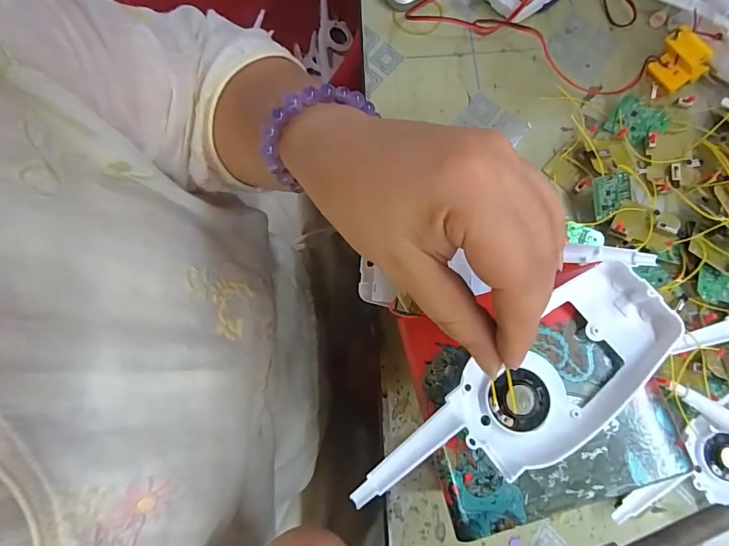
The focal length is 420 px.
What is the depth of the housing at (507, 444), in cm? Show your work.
Edge pixels: (357, 509), (641, 277)
Actual size: about 17.3 cm
Size in the image = sqrt((641 - 357)^2 + (509 - 277)^2) = 367 px
Depth = focal length * actual size / size in the image = 420 * 17.3 / 367 = 19.8 cm
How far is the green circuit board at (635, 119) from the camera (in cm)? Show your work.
Edge pixels: (614, 107), (664, 131)
Actual size: about 4.6 cm
Size in the image = sqrt((664 - 614)^2 + (131 - 107)^2) = 55 px
Depth = focal length * actual size / size in the image = 420 * 4.6 / 55 = 35.1 cm
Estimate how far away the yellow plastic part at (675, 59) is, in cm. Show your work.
Edge pixels: (656, 83), (703, 40)
Actual size: about 5.3 cm
Size in the image = sqrt((703 - 656)^2 + (83 - 40)^2) = 64 px
Depth = focal length * actual size / size in the image = 420 * 5.3 / 64 = 34.8 cm
